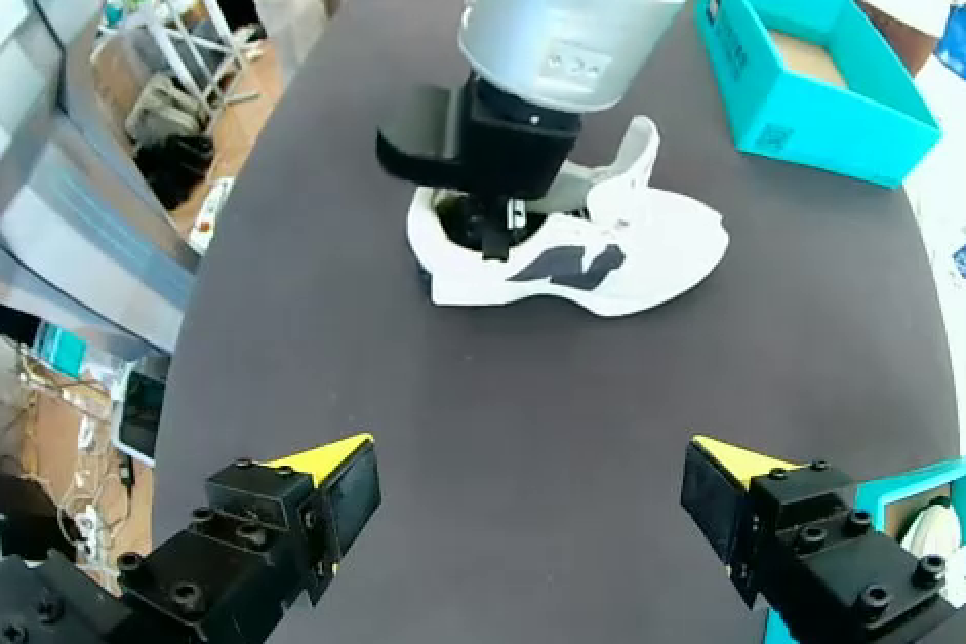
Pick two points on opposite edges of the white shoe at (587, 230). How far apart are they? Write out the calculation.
True size ≈ 24.6 cm
Edge pixels: (431, 282), (688, 198)
Size in the image = sqrt((688 - 431)^2 + (282 - 198)^2) = 270 px
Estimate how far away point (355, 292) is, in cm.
40.0
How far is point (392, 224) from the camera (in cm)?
43.1
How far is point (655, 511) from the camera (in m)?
0.32
